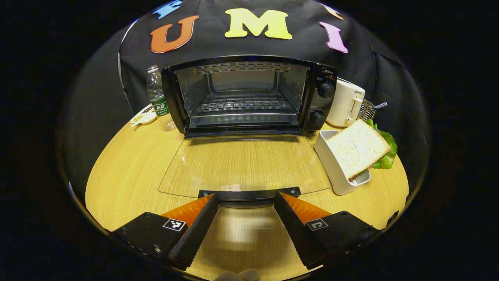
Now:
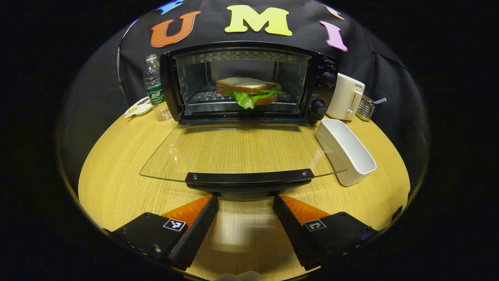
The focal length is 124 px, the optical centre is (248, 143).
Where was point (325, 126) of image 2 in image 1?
[322, 137]
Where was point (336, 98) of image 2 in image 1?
[335, 106]
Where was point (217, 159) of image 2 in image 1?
[221, 171]
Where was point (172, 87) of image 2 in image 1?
[175, 101]
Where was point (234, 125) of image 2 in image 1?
[236, 137]
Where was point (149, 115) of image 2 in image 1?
[155, 124]
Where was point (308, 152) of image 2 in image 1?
[305, 163]
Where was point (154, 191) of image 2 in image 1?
[165, 198]
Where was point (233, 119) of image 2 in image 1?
[235, 131]
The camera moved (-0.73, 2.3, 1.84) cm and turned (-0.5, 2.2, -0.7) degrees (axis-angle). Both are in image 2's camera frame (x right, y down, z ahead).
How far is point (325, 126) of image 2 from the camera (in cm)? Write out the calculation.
In image 1: (322, 137)
Lens distortion: too large to triangulate
Depth ≈ 18.9 cm
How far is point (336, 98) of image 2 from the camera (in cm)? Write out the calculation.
In image 1: (335, 106)
Lens distortion: too large to triangulate
Depth ≈ 24.5 cm
